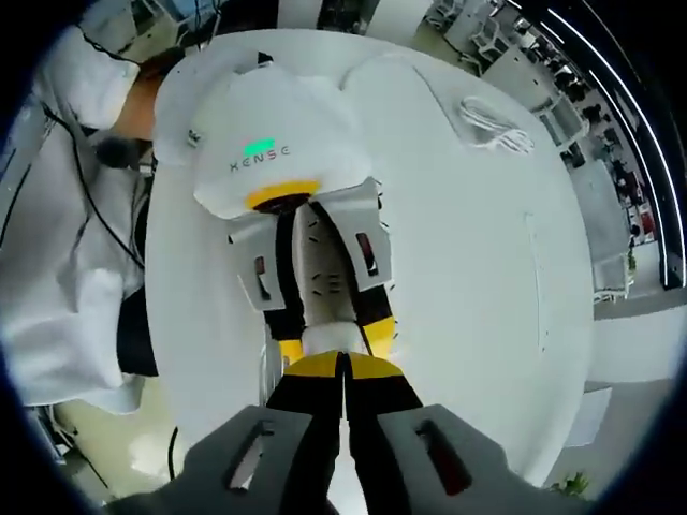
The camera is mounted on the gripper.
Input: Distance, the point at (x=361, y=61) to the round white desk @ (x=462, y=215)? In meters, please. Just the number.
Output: 0.318
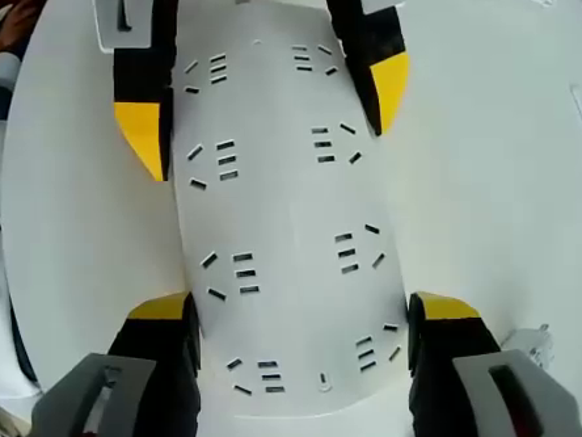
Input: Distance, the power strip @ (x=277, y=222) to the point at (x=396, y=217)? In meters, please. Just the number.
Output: 0.070
